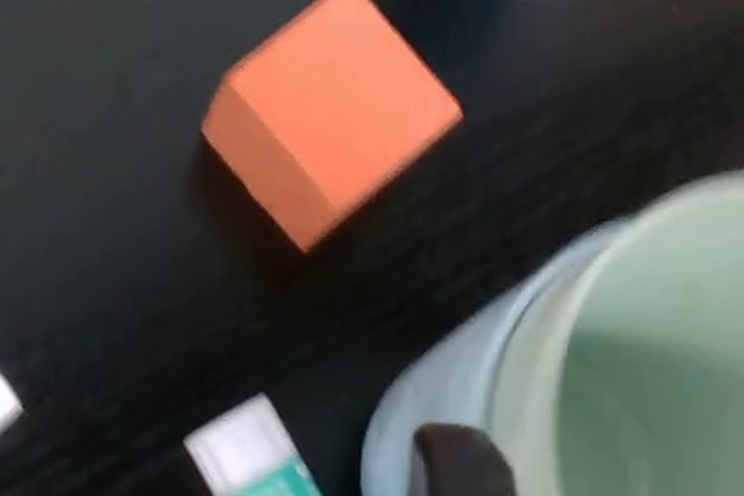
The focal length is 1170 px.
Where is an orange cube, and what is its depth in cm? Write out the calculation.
Position in the image: (335, 106)
Opposite edges: (242, 184), (406, 42)
Size in pixels = sqrt((406 - 242)^2 + (184 - 42)^2) = 217 px
True size: about 5.3 cm
Depth = focal length * true size / size in pixels = 1170 * 5.3 / 217 = 28.6 cm
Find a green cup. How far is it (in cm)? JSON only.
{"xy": [681, 379], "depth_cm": 23.2}
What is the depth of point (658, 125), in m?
0.314
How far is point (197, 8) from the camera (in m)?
0.306
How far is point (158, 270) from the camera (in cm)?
28.2
